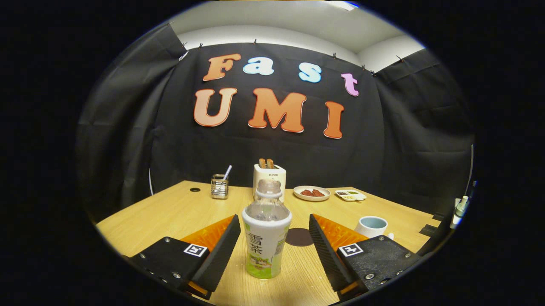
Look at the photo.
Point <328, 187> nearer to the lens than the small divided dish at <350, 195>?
No.
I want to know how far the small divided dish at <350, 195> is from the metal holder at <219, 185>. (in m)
0.630 meters.
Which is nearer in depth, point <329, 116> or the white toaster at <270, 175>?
The white toaster at <270, 175>.
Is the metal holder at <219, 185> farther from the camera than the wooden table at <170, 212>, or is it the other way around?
The metal holder.
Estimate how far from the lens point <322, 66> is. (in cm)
88.2 centimeters.
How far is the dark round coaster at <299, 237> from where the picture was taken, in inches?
11.9 inches.
